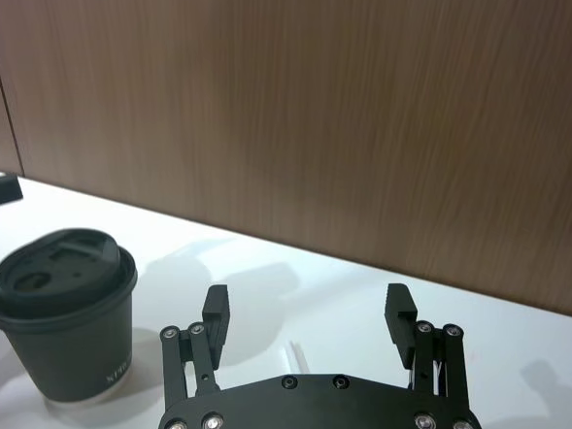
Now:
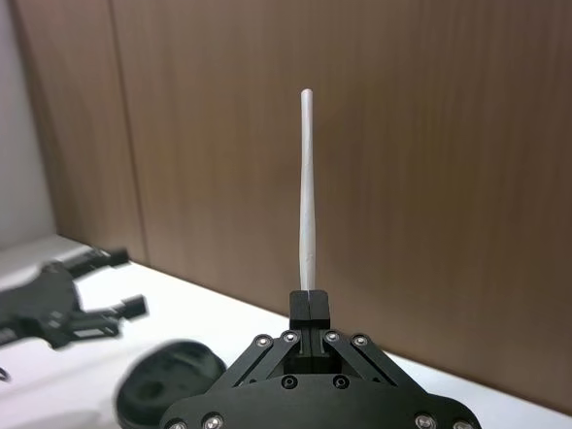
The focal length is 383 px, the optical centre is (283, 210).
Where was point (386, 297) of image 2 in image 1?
[300, 192]
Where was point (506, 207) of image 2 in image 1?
[425, 89]
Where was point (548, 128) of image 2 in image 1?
[473, 2]
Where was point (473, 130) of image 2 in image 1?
[400, 3]
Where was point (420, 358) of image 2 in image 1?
[332, 252]
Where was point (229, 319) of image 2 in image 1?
[129, 226]
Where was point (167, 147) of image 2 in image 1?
[36, 19]
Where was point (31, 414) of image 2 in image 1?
out of view
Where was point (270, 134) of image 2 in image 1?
[172, 4]
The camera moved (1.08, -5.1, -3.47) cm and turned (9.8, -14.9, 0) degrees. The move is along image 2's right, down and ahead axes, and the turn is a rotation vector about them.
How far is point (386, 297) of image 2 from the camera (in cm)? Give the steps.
In image 1: (300, 192)
Lens distortion: small
Without the rotation = (300, 192) rotated by (-9.8, 14.9, 0) degrees = (404, 259)
Shift in y = 259 - 297 = -38 px
Pixels from centre = 259 - 210 = 49 px
Depth = (focal length * move down - pixels from centre * move ahead) / shift = (383 * (-5.1) - 49 * (-3.47)) / (-38) = (-1953.3 - (-170.03)) / (-38) = -1783.27 / (-38) = 46.9 cm
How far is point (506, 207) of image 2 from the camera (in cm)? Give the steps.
In image 1: (425, 89)
Lens distortion: small
Without the rotation = (425, 89) rotated by (-9.8, 14.9, 0) degrees = (544, 146)
Shift in y = 146 - 207 = -61 px
Pixels from centre = 146 - 210 = -64 px
Depth = (focal length * move down - pixels from centre * move ahead) / shift = (383 * (-5.1) - (-64) * (-3.47)) / (-61) = (-1953.3 - 222.08) / (-61) = -2175.38 / (-61) = 35.7 cm
